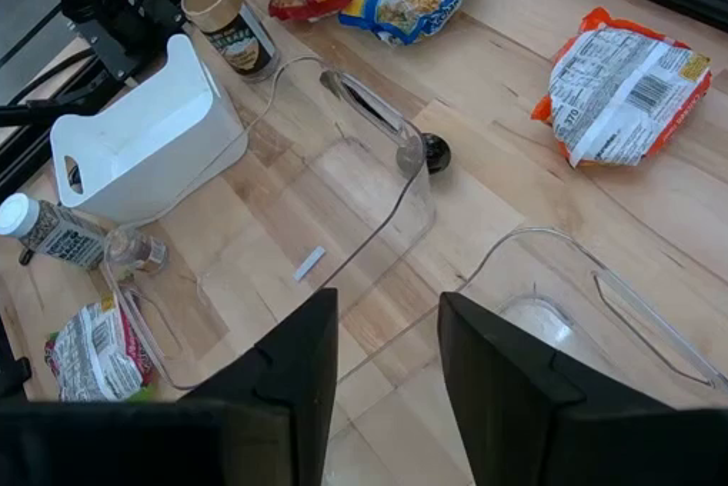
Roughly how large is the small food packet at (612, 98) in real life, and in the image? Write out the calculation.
Real size ≈ 12.8 cm
Edges: (567, 158), (661, 34)
Size in pixels = sqrt((661 - 567)^2 + (158 - 34)^2) = 156 px
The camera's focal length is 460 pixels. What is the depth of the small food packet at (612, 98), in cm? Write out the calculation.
Depth = focal length * real size / size in pixels = 460 * 12.8 / 156 = 37.7 cm
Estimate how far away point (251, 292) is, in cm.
45.3
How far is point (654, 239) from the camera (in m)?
0.35
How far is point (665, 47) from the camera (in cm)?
36.4
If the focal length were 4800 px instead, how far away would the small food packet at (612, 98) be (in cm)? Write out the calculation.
Depth = focal length * real size / size in pixels = 4800 * 12.8 / 156 = 393.8 cm
